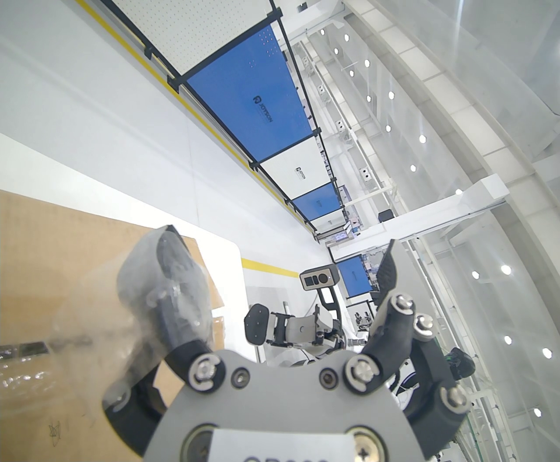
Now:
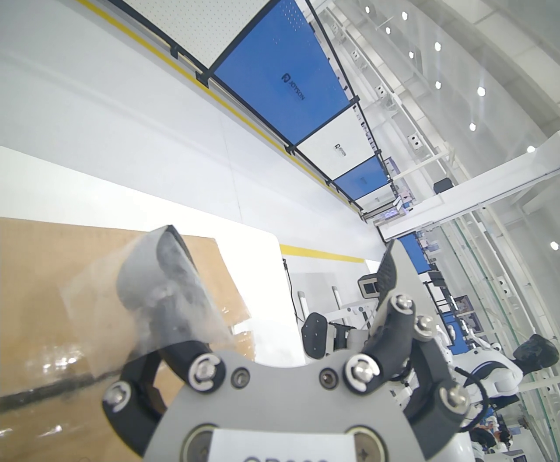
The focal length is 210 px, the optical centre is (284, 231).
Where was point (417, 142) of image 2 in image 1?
[367, 175]
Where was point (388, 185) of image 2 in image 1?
[340, 210]
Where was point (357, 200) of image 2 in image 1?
[312, 221]
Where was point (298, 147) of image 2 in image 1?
[262, 164]
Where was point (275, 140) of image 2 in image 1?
[240, 155]
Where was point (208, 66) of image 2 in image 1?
[181, 73]
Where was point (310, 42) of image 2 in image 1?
[282, 69]
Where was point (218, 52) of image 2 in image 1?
[194, 63]
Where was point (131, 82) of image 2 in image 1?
[98, 74]
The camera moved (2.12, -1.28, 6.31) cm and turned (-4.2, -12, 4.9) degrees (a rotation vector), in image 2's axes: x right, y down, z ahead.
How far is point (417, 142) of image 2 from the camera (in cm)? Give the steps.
Same point in image 1: (367, 175)
Lens distortion: small
Corrected for the turn = (367, 175) rotated by (4.2, 12, -4.9) degrees = (420, 141)
Shift in x = 420 − 417 = 3 px, too small to triangulate
Depth by eye ≈ 545.7 cm
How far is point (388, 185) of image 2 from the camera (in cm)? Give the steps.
Same point in image 1: (340, 210)
Lens distortion: small
Corrected for the turn = (340, 210) rotated by (4.2, 12, -4.9) degrees = (389, 185)
Shift in x = 389 − 388 = 1 px, too small to triangulate
Depth by eye ≈ 456.9 cm
